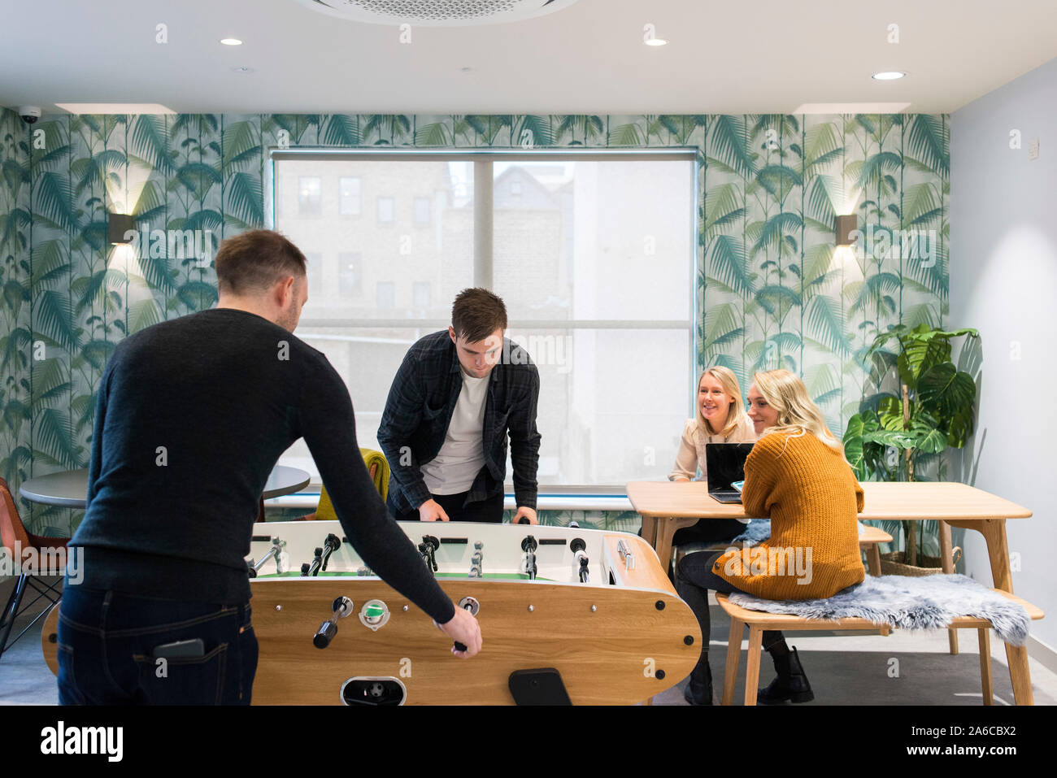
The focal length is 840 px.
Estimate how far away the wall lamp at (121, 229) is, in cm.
489.1
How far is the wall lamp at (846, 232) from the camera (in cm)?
484.8
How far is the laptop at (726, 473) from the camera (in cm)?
355.1
